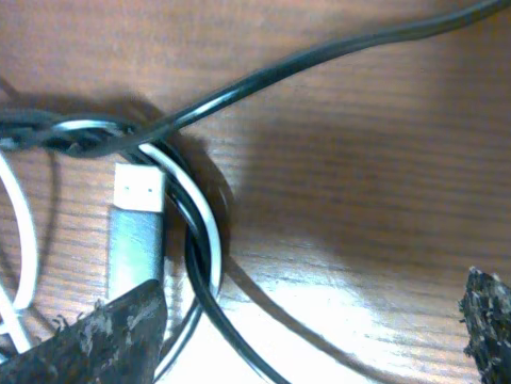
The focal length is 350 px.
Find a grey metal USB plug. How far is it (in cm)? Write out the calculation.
Position in the image: (135, 218)
Edge pixels: (110, 231), (163, 232)
Apparent size = √((163 - 110)² + (232 - 231)²) = 53 px
True size ≈ 1.8 cm
Depth = focal length × true size / apparent size = 350 × 1.8 / 53 = 11.9 cm
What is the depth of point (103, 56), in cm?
11.3
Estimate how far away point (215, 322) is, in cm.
11.3
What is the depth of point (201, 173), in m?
0.114
